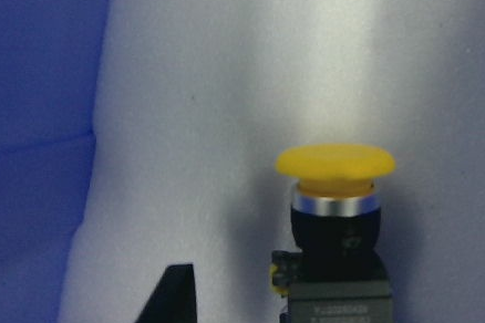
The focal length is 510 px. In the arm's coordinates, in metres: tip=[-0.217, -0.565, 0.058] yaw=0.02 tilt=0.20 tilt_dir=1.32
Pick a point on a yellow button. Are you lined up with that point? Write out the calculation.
Yellow button: pixel (339, 172)
Going straight down, the gripper lands at: (349, 274)
Offset right in the image: about -0.001 m
Offset up in the image: about 0.031 m
Image right, in the arm's axes = (cos(yaw), sin(yaw)) = (cos(0.02), sin(0.02)) = (1.000, 0.020)
Image up, in the arm's axes = (-sin(yaw), cos(yaw)) = (-0.020, 1.000)
Move = offset right * image right + offset up * image up = -0.001 * (1.000, 0.020) + 0.031 * (-0.020, 1.000) = (-0.002, 0.031) m
Goal = tip + move = (-0.217, -0.565) + (-0.002, 0.031) = (-0.219, -0.534) m
Distance to move = sqrt((-0.002)^2 + 0.031^2) = 0.031 m
Lined up (within 0.02 m)? 0.031 >= 0.02, so no
